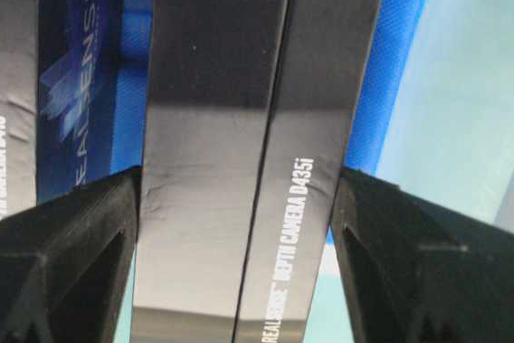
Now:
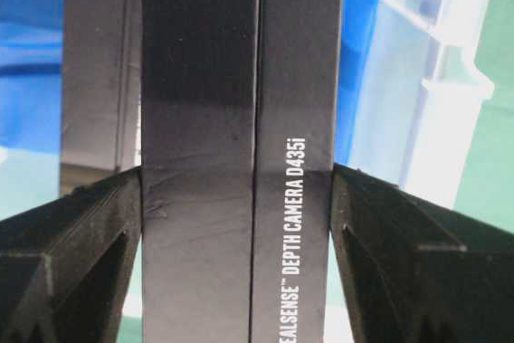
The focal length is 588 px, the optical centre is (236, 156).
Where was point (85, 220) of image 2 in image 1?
on the gripper
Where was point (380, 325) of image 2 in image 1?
on the gripper
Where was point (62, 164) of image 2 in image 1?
out of view
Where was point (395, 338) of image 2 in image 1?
on the gripper
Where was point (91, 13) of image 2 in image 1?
out of view
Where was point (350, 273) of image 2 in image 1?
on the gripper
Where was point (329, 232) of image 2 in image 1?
moved
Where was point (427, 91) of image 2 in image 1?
out of view
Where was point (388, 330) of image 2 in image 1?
on the gripper
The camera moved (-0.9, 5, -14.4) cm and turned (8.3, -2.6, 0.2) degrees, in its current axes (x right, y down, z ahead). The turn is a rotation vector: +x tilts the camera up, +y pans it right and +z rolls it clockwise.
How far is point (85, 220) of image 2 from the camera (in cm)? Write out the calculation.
Match in image 1: it moves with the camera, so can't triangulate
Depth by eye ≈ 10.8 cm
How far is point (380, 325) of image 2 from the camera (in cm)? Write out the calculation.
Match in image 1: it moves with the camera, so can't triangulate
Depth by eye ≈ 11.8 cm
